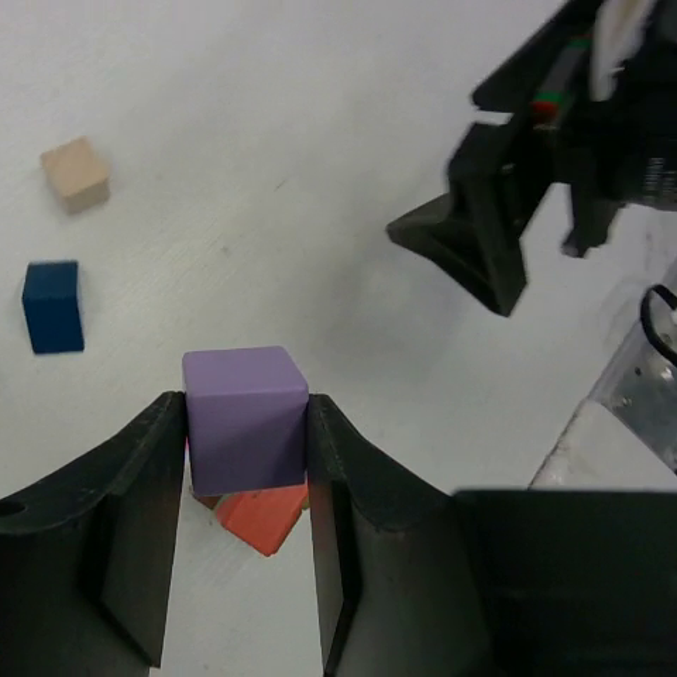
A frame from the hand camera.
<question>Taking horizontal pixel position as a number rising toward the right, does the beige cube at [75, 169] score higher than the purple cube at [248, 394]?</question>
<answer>no</answer>
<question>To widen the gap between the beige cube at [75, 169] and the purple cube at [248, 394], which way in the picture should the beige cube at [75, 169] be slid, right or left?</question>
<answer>left</answer>
